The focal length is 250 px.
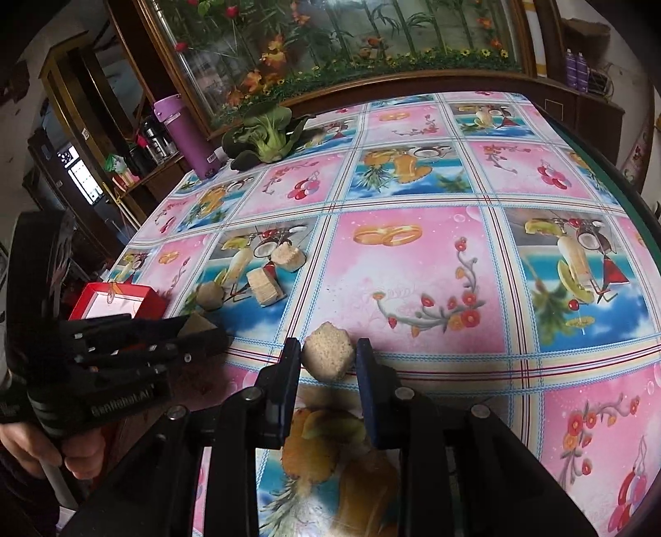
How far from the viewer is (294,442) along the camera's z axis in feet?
0.380

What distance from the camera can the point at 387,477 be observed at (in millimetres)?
91

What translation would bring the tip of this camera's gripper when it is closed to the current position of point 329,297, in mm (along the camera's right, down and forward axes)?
(0, -24, 43)

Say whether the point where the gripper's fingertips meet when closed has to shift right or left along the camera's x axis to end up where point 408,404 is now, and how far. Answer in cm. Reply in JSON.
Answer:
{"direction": "right", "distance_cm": 2.3}

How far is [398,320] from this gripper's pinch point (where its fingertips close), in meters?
0.045

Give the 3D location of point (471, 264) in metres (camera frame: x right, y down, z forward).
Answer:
(0.096, -0.010, 0.150)

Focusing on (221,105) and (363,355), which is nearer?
(363,355)

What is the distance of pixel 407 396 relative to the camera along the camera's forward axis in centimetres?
7.2

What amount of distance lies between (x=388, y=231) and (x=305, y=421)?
0.147 m

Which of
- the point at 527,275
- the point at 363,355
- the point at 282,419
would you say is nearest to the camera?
the point at 282,419

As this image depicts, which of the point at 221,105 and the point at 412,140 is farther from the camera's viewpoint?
the point at 221,105

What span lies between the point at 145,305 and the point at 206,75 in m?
1.481

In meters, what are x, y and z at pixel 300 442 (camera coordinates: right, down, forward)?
(-0.014, 0.087, 0.115)

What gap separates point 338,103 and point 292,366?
1238mm

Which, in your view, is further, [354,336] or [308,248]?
[308,248]

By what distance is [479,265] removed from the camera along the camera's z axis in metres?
0.148

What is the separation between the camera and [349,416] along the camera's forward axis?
0.118 m

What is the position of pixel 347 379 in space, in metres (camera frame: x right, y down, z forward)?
(0.011, 0.055, 0.132)

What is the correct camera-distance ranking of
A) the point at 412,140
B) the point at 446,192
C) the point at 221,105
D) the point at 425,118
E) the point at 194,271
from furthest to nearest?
the point at 221,105 > the point at 425,118 > the point at 412,140 > the point at 194,271 > the point at 446,192

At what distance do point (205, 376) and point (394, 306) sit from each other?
14.2cm

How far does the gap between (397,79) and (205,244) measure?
110.5 cm

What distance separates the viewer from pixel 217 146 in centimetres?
125.1

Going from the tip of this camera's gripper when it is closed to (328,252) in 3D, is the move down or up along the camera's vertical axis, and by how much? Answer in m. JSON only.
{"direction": "up", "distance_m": 0.057}

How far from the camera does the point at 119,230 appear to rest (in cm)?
284.3

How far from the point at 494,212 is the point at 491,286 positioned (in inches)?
3.04

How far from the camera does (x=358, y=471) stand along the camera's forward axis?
0.097m

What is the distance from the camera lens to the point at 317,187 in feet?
0.899
